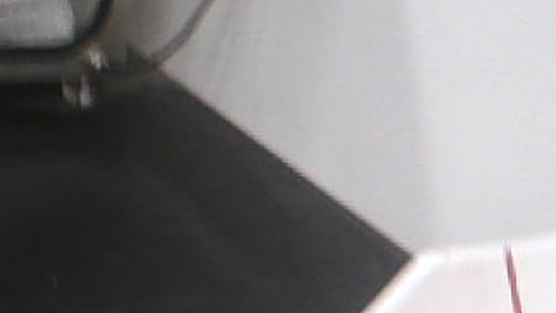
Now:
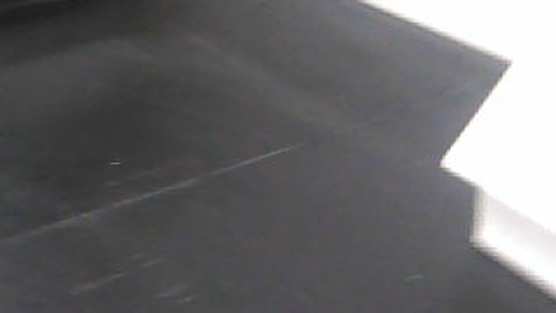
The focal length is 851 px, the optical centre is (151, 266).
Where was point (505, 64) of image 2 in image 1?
[406, 255]
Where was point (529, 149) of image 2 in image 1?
out of view
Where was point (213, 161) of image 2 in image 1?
[141, 296]
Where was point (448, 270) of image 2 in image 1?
out of view
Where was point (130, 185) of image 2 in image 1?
[64, 306]
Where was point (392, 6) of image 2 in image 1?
[319, 178]
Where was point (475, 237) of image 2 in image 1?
out of view
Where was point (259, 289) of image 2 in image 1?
out of view
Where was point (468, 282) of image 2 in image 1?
out of view
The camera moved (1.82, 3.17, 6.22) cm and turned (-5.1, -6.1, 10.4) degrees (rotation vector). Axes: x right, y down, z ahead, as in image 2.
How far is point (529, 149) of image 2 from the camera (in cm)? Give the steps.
In image 1: out of view, so can't triangulate
Depth by eye ≈ 46.3 cm
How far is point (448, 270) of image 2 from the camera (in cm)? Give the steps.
In image 1: out of view, so can't triangulate
Depth by eye ≈ 47.8 cm
